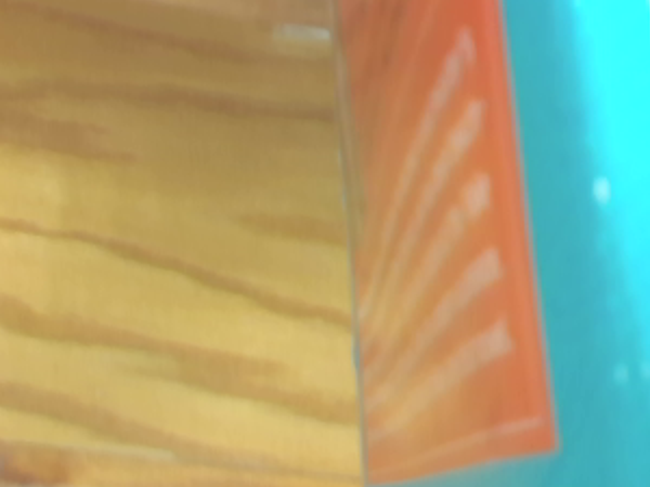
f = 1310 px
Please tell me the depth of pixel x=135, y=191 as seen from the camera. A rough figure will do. Looks like 57 cm.
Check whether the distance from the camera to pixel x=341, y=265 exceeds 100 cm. no
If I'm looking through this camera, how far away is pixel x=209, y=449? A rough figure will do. About 53 cm from the camera.
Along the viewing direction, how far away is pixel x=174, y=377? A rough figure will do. Somewhere near 54 cm.
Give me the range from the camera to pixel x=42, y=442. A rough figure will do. 51 cm.
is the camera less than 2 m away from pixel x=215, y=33 yes
